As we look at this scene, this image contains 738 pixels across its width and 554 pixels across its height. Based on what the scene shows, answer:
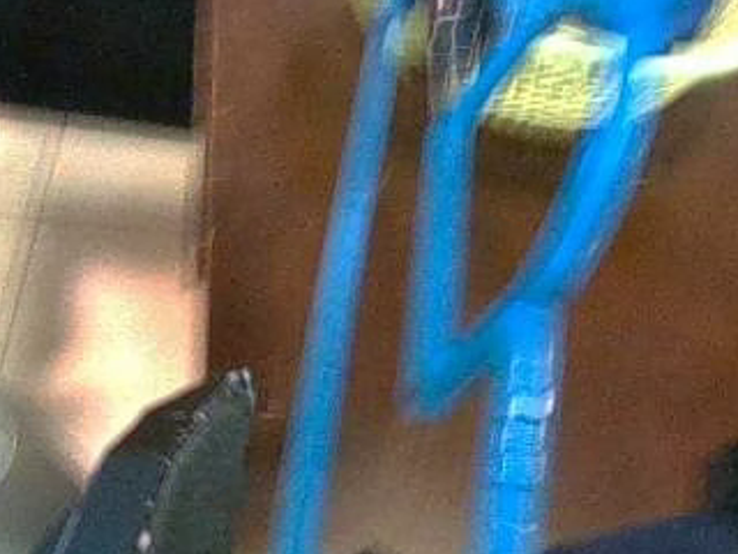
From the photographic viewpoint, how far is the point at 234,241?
45.2 centimetres

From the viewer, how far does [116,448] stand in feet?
0.30

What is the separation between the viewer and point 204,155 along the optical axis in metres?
0.49

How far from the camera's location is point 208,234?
1.480ft

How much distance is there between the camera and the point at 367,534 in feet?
1.22

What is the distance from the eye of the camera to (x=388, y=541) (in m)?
0.37

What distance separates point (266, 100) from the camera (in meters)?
0.52
